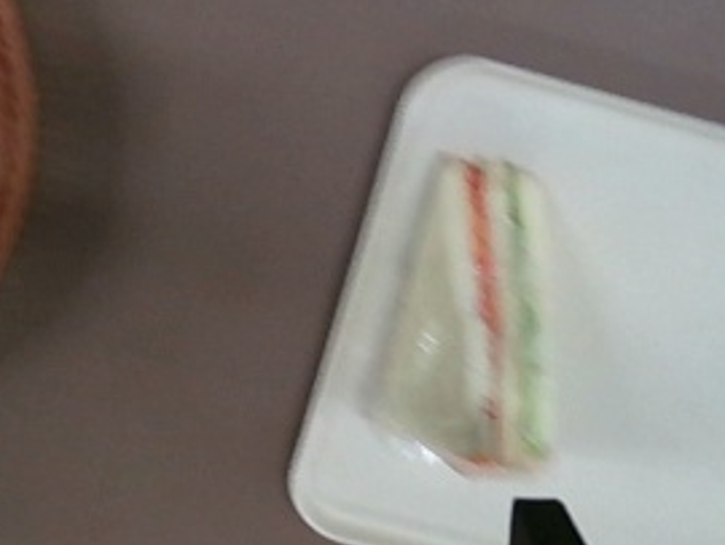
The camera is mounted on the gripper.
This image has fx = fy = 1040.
In the depth comparison of point (25, 404) and point (22, 55), the closer one is point (22, 55).
Point (473, 272) has a depth from the camera of 53 centimeters.
Point (503, 379) sits 54 centimeters from the camera.
